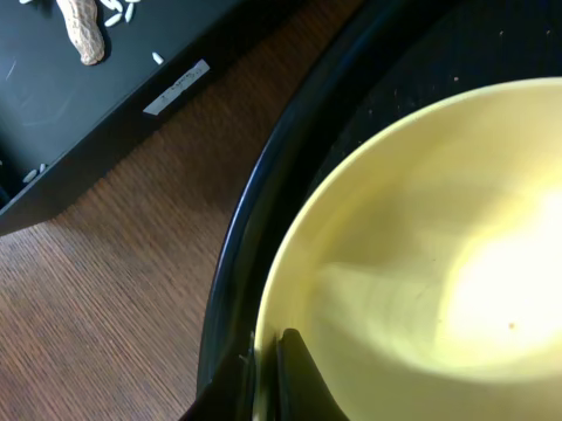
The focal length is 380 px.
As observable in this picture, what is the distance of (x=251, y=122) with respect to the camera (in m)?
0.131

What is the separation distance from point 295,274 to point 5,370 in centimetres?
13.2

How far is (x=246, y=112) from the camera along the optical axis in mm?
132

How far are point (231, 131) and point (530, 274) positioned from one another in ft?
0.336

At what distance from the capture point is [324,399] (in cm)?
6.2

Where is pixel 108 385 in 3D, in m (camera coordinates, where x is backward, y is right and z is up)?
(-0.141, -0.066, -0.067)

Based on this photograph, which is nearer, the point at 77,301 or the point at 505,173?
the point at 505,173

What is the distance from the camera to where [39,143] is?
0.137m

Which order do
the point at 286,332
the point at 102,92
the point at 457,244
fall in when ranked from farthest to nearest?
1. the point at 102,92
2. the point at 457,244
3. the point at 286,332

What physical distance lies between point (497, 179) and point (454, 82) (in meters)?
0.036

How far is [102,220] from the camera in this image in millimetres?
138

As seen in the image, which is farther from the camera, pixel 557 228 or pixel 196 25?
pixel 196 25

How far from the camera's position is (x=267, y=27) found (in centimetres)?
12.5

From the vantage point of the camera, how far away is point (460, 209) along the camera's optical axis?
0.109 m

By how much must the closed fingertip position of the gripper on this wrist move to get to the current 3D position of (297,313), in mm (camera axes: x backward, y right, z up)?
(-10, 10, 6)

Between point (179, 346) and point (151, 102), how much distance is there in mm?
87

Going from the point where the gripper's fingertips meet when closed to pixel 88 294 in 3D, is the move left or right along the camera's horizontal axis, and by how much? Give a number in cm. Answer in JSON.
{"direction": "left", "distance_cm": 6.8}

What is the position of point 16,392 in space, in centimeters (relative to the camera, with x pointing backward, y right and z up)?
(-14.5, -10.5, -7.3)

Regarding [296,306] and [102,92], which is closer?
[296,306]

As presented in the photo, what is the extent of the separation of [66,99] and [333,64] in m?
0.098

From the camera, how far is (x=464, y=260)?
114mm

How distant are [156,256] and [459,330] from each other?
0.338 feet

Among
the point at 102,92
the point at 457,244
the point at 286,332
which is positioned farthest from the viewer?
the point at 102,92

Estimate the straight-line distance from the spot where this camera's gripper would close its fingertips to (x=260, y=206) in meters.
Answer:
0.039

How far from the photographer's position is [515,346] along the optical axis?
116 mm

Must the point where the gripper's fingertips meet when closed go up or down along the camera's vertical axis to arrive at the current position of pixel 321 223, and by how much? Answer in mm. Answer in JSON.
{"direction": "up", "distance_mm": 31}

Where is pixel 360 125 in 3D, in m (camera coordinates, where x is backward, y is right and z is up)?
(-0.121, 0.025, 0.027)
